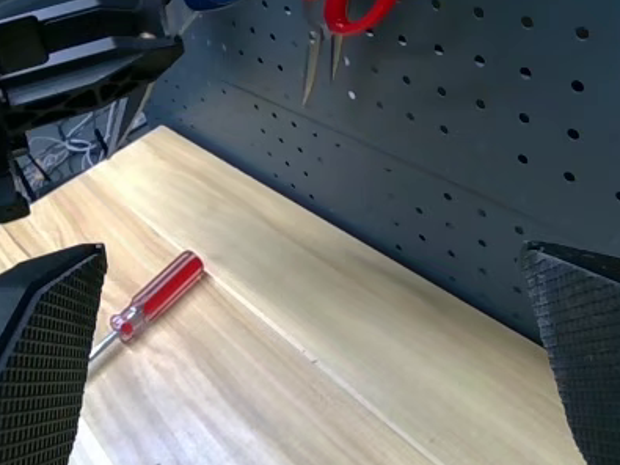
point 573,96 depth estimate:
11 inches
depth to point 434,426:
14 inches
point 413,62 camera range:
13 inches
